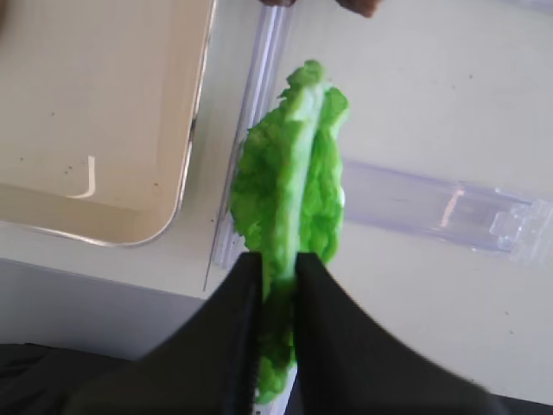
How far is the point at 63,354 located from the lettuce located at 289,187? -> 49.6 centimeters
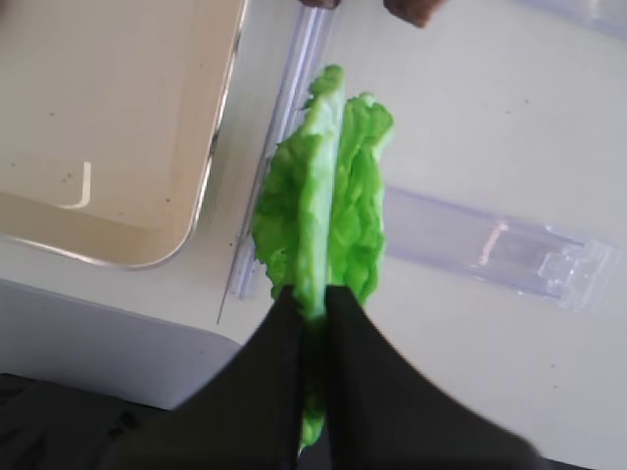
How far is the point at 224,21 located from the cream tray located at 167,157? -> 6.5 centimeters
